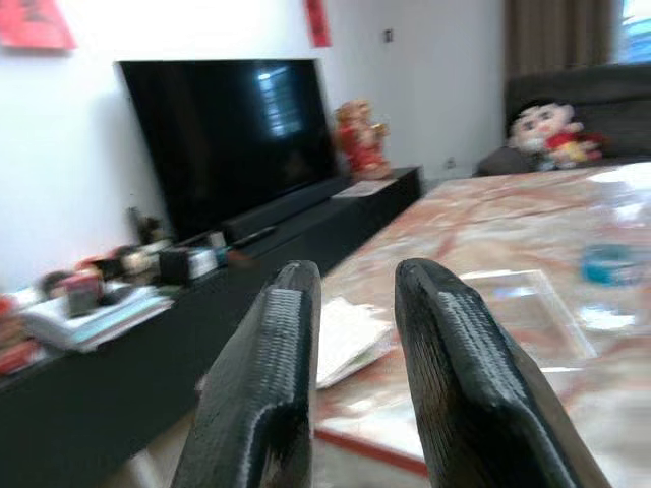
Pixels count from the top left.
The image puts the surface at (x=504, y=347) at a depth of 0.063 meters.
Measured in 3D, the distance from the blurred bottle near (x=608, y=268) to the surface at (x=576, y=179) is 0.617 meters.
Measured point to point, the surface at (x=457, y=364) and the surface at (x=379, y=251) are 0.616 meters apart.
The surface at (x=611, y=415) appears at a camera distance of 0.281 meters.
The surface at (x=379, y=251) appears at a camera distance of 0.673 meters.
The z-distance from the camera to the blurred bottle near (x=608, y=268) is 0.347 meters.
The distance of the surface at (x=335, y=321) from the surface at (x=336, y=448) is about 0.140 meters.
